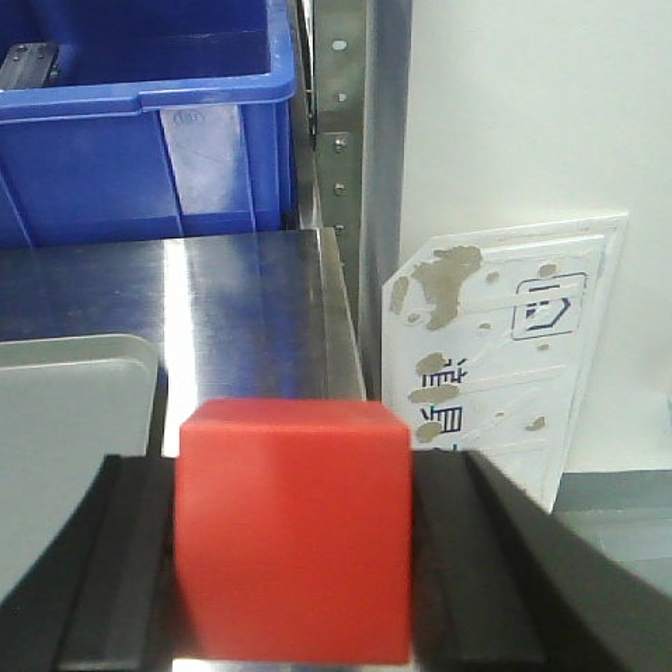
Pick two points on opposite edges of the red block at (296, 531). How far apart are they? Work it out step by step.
Physical size ≈ 3.3 cm
Edges: (174, 530), (411, 532)
Size in the image = sqrt((411 - 174)^2 + (532 - 530)^2) = 237 px
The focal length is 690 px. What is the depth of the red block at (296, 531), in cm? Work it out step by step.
Depth = focal length * physical size / size in the image = 690 * 3.3 / 237 = 9.6 cm
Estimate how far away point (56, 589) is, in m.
0.082
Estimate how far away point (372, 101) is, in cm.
72.3
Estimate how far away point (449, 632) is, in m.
0.079
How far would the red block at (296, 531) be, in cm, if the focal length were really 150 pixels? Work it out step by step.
Depth = focal length * physical size / size in the image = 150 * 3.3 / 237 = 2.1 cm
